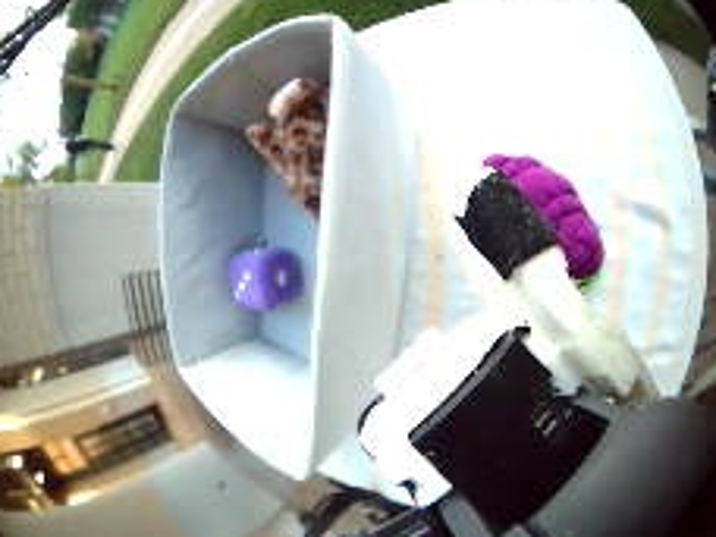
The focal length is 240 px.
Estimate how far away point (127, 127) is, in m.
3.179
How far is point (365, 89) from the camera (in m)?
0.120
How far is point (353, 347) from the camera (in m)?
0.155
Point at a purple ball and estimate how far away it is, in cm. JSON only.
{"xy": [265, 274], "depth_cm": 26.9}
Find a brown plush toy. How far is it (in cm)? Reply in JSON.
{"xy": [290, 139], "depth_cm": 17.0}
